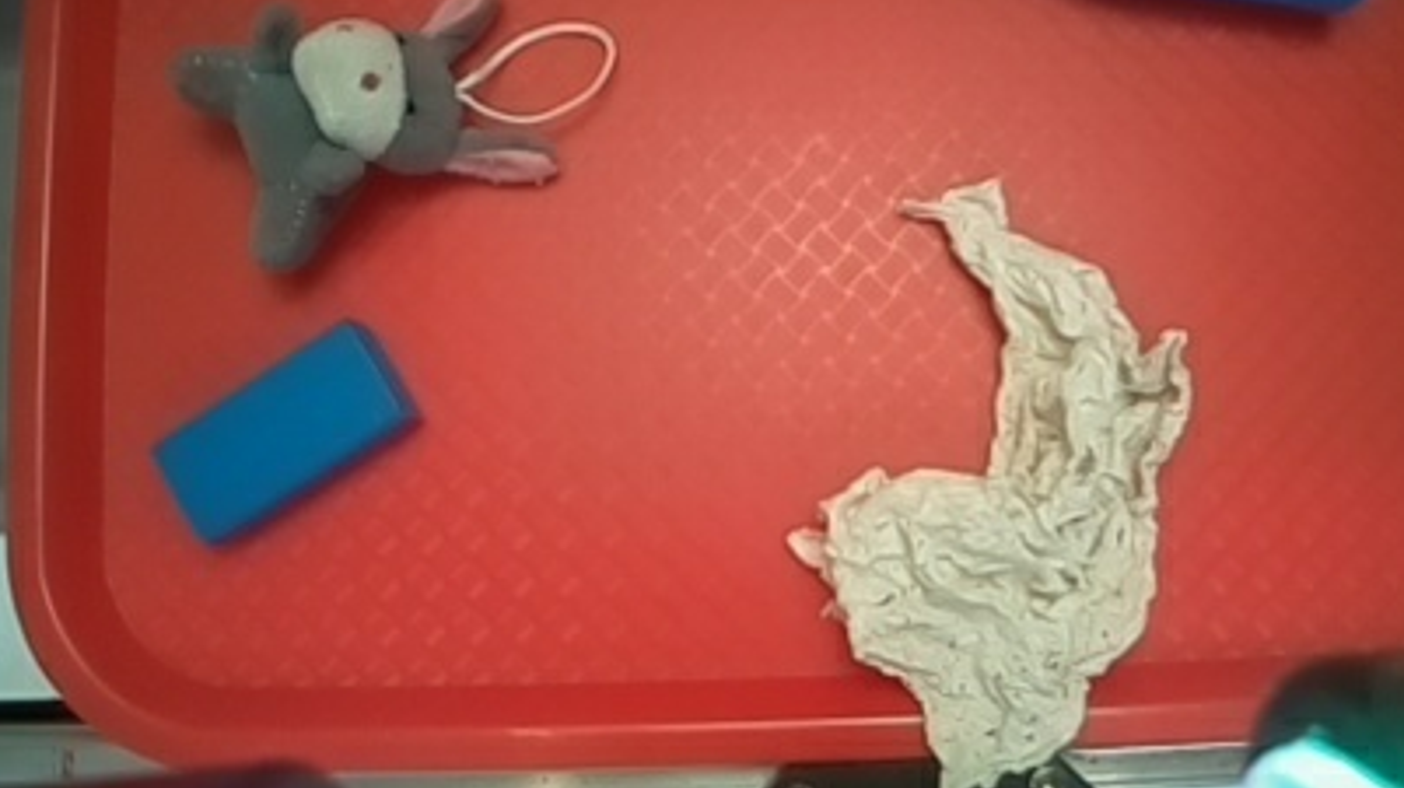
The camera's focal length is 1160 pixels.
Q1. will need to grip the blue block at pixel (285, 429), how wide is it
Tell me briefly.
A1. Somewhere near 0.031 m.

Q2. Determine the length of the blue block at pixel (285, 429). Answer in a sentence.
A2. I'd guess 0.063 m.

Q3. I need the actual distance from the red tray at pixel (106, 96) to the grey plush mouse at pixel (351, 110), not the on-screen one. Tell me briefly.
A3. Somewhere around 0.080 m.

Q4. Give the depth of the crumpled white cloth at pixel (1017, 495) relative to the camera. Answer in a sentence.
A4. That's 0.279 m.

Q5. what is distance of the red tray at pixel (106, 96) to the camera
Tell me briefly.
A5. Depth: 0.289 m.

